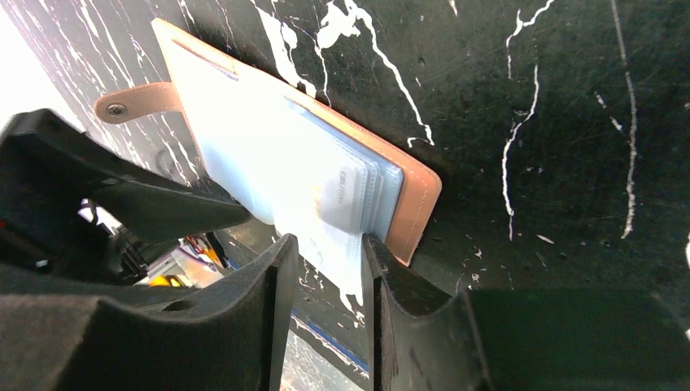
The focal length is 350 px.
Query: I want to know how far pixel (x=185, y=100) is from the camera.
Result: 0.191 m
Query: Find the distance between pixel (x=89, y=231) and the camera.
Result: 0.199 m
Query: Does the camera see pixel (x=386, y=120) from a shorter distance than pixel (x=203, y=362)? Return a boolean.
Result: False
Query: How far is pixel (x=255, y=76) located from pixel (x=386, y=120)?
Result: 0.067 m
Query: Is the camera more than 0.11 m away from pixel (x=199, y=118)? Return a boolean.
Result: True
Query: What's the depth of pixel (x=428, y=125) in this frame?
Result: 0.107 m
